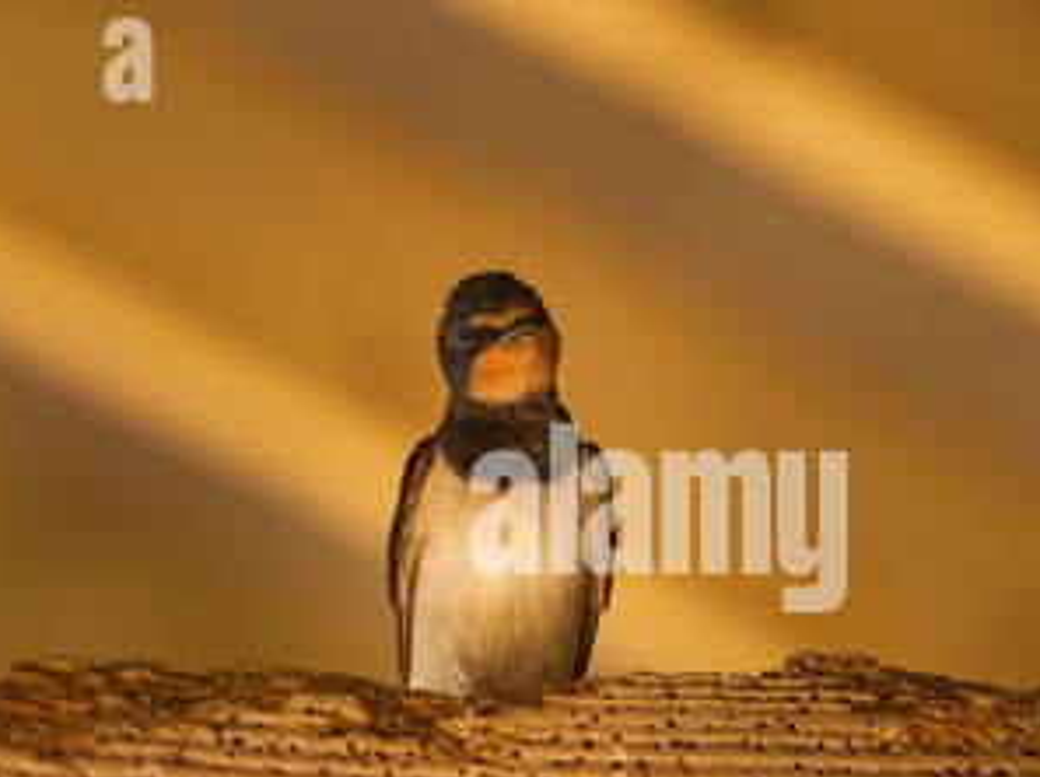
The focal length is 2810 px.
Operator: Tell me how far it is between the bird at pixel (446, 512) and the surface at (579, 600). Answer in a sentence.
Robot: The segment joining the bird at pixel (446, 512) and the surface at (579, 600) has a length of 36 millimeters.
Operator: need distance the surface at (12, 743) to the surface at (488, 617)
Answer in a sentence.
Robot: From the surface at (12, 743) to the surface at (488, 617) it is 184 millimeters.
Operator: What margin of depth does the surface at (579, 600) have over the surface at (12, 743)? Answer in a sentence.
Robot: The depth gap between the surface at (12, 743) and the farther surface at (579, 600) is 181 millimeters.
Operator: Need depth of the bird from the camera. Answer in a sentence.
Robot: From the lens, the bird is about 591 millimeters away.
